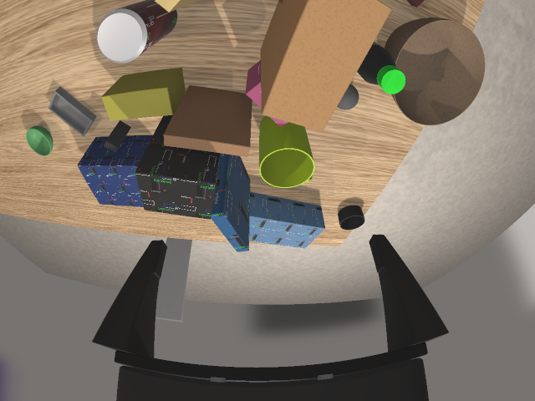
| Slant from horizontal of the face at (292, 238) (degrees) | 0 |
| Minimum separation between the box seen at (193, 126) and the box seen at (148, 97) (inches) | 0.2 |
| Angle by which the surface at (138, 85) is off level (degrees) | 90 |
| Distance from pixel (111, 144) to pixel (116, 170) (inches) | 1.9 |
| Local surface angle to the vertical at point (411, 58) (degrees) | 90 |
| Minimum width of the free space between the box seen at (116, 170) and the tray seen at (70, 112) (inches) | 0.9 |
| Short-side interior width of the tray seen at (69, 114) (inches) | 1.8 |
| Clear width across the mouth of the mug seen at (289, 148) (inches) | 3.2 |
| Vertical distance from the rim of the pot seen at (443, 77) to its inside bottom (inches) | 3.1 |
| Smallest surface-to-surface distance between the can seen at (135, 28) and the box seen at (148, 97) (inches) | 2.2 |
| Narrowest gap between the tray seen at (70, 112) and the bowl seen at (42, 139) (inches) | 2.5 |
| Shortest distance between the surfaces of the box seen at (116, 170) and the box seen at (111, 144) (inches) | 0.4 |
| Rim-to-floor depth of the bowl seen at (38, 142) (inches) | 1.2 |
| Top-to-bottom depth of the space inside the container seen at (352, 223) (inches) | 1.3 |
